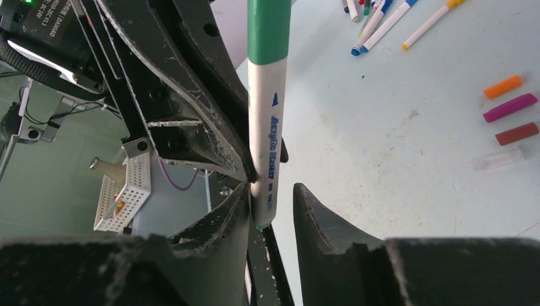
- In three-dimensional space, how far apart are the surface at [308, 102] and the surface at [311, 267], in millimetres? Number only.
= 457
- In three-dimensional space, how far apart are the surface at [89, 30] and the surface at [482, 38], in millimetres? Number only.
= 402
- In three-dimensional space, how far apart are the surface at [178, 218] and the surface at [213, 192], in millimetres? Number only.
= 142
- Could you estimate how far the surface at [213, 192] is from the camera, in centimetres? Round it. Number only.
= 61
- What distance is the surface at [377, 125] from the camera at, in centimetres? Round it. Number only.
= 38
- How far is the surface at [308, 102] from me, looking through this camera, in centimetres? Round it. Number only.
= 51
